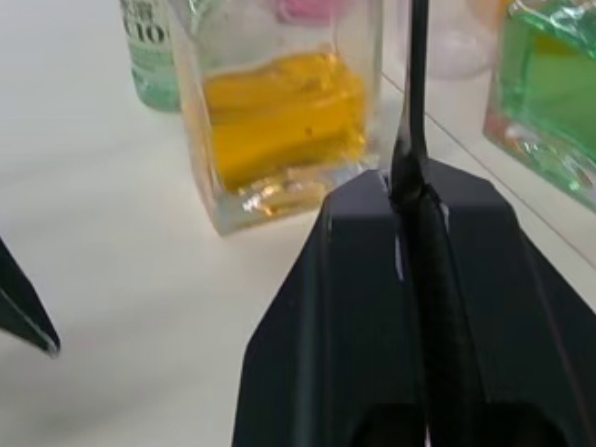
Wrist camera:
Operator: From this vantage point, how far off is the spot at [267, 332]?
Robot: 7.2 cm
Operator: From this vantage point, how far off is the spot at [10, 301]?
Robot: 21.0 cm
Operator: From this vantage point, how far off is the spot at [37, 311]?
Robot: 21.0 cm
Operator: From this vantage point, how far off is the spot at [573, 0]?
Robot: 34.9 cm
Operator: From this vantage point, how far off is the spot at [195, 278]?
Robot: 34.3 cm
